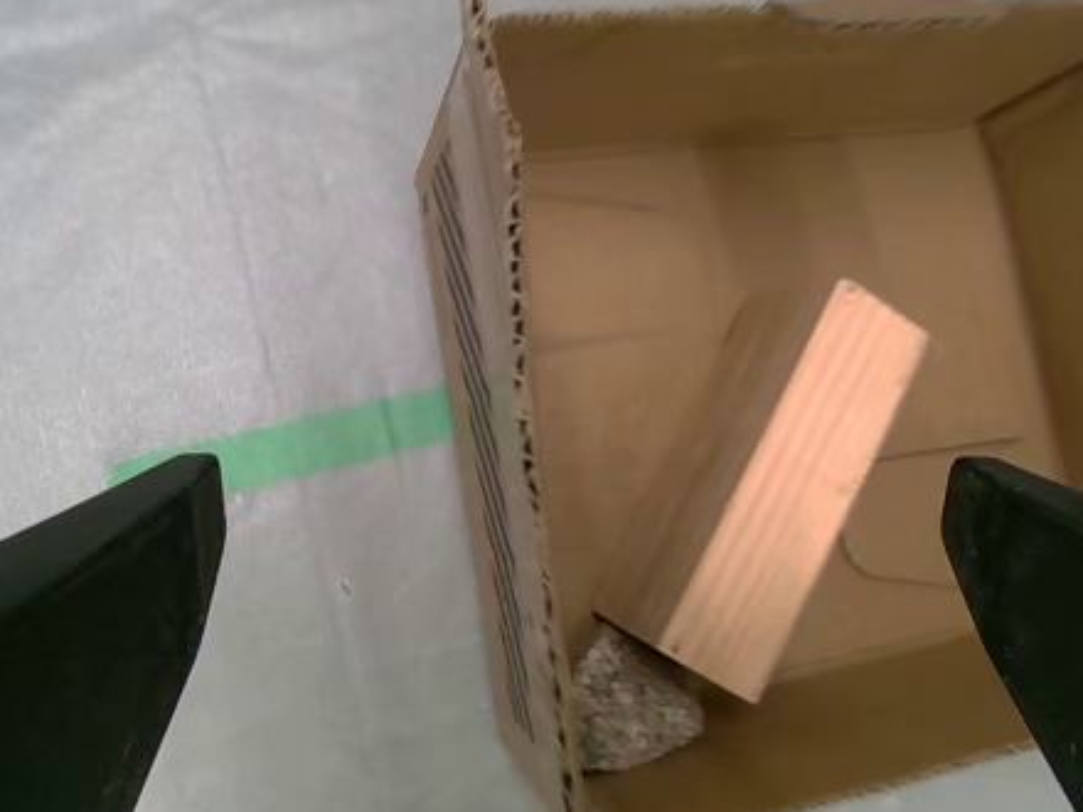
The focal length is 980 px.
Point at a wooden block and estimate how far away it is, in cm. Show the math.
Location: (715, 564)
Opposite edges: (672, 656), (857, 286)
Size in the image = √((857 − 672)² + (656 − 286)²) = 414 px
Actual size ≈ 12.0 cm
Distance from the camera = focal length × actual size / size in the image = 980 × 12.0 / 414 = 28.4 cm
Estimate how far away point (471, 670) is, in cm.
31.8
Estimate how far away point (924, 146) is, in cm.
37.4
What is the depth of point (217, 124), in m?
0.34
